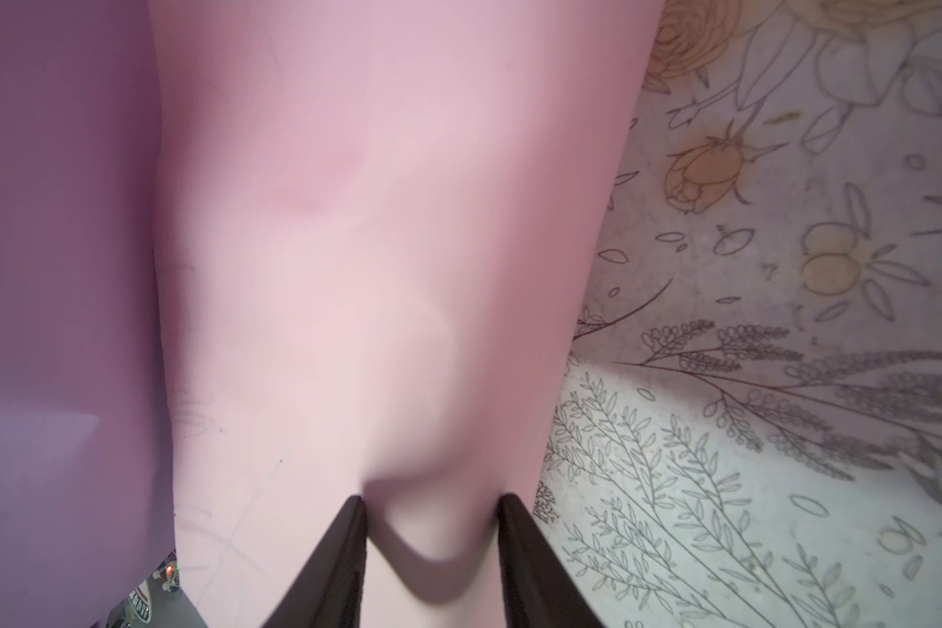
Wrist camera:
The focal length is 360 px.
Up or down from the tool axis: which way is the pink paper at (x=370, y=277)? up
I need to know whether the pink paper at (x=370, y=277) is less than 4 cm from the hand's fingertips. no
